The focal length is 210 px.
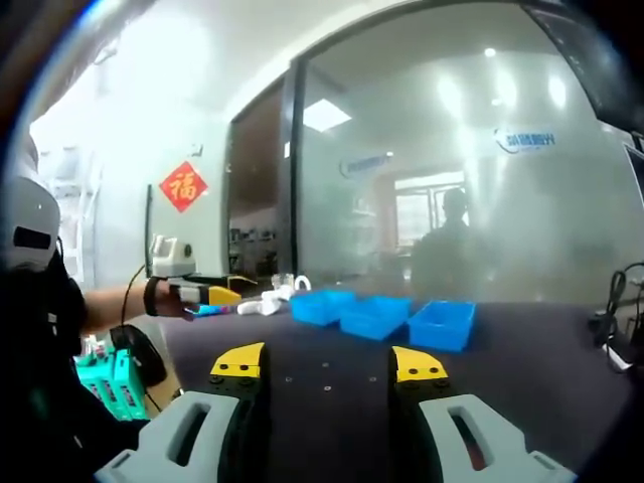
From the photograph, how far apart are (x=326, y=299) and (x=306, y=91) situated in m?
1.15

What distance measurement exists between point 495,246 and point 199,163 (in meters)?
2.04

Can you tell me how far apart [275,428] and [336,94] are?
120.2 cm

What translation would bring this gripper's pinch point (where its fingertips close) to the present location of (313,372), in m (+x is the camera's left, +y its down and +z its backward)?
(0.042, 0.136, -0.161)

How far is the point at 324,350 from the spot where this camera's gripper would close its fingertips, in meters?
0.28

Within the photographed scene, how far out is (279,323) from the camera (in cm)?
51.8

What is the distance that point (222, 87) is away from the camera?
1463 mm

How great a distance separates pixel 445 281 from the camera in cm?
63.0

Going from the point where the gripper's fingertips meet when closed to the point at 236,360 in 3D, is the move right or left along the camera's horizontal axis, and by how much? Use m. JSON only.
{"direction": "left", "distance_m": 0.054}

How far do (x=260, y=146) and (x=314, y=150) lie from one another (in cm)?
66.4

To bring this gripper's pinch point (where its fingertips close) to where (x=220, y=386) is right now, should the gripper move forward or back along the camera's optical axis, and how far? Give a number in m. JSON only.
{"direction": "back", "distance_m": 0.070}

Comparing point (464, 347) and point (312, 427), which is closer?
point (312, 427)

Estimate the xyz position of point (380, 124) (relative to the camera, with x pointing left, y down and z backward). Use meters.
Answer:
(-0.191, -0.502, -0.742)

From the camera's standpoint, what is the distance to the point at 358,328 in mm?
431

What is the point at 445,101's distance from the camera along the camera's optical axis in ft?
1.85

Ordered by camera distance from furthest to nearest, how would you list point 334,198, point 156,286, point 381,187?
point 334,198 > point 381,187 > point 156,286

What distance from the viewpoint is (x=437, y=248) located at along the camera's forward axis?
0.65 metres

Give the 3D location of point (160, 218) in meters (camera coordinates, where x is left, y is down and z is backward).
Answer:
(1.369, -0.236, -1.271)

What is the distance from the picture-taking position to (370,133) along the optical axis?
2.540ft

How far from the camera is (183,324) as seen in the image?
44.3 centimetres

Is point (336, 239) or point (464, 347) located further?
point (336, 239)

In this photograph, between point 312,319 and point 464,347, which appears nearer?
point 464,347

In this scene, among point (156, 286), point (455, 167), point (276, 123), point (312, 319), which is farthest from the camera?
point (276, 123)

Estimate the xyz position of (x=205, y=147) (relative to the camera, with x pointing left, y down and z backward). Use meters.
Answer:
(1.129, -0.897, -1.490)

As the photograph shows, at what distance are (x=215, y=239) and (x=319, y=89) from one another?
1.40 m

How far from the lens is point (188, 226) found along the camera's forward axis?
56.93 inches

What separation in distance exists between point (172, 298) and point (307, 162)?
91.2 centimetres
